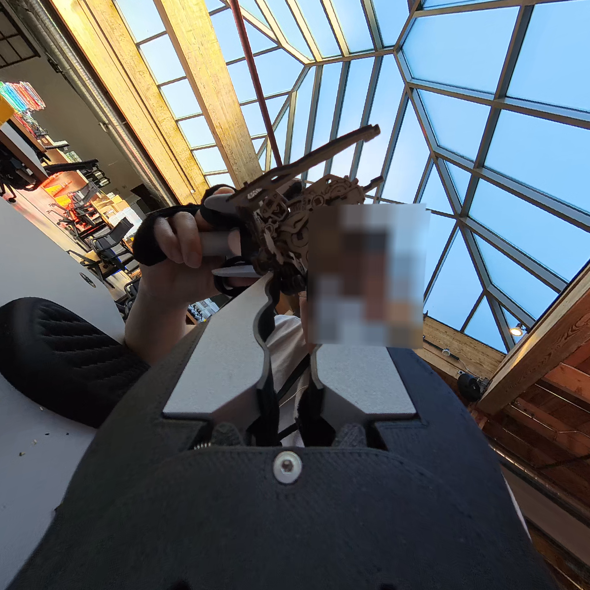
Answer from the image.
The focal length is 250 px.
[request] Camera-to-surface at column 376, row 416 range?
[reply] 0.06 m
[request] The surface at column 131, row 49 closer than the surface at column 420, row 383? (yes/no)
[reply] no
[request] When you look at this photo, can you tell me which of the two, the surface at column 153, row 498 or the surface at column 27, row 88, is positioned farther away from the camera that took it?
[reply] the surface at column 27, row 88
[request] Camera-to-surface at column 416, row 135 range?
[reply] 4.45 m
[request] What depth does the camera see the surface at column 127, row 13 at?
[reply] 4.70 m
